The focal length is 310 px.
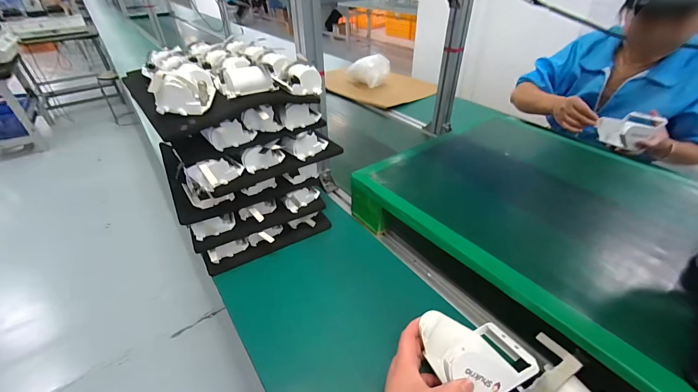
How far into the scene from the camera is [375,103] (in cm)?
121.6

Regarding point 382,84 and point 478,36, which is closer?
point 382,84

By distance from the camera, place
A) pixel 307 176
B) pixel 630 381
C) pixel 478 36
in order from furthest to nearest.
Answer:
pixel 478 36, pixel 307 176, pixel 630 381

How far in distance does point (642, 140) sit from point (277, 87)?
869mm

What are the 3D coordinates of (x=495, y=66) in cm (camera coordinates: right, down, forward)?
(80.4, -71.0, 170.3)

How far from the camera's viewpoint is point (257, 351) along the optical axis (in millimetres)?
457

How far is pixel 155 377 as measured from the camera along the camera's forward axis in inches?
45.78

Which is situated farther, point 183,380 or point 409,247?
point 183,380

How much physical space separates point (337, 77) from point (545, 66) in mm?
822

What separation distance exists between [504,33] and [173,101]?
169.4 centimetres

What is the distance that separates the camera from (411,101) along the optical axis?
1.15 meters

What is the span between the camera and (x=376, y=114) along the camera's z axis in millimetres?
1183

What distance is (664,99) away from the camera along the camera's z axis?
33.38 inches

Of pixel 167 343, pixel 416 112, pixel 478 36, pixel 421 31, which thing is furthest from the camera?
pixel 421 31

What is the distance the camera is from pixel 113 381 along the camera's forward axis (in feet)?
3.68

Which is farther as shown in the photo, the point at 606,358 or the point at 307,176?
the point at 307,176

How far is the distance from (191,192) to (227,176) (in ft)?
0.30

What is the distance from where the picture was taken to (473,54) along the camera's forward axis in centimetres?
181.2

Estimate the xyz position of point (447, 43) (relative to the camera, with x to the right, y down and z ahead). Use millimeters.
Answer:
(270, -418, 848)

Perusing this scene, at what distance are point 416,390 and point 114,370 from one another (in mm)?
1297

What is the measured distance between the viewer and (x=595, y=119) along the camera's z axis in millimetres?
791

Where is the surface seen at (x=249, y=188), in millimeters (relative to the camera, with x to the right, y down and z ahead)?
(-177, -13, 553)

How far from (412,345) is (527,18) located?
1.63 meters
